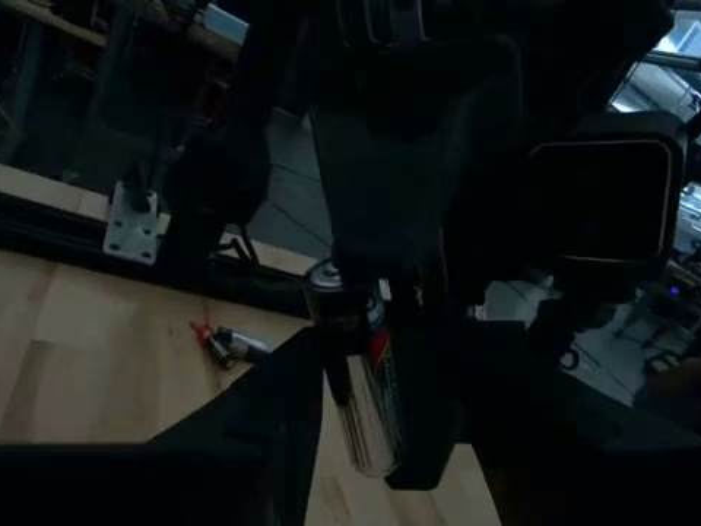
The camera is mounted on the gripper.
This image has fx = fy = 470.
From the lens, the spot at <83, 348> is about 36 centimeters away.
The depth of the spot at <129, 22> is 214 centimeters.
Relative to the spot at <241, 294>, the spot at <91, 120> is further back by 188 centimeters.
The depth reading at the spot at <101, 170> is 248 centimeters.
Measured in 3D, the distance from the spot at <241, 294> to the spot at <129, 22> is 215 centimeters.
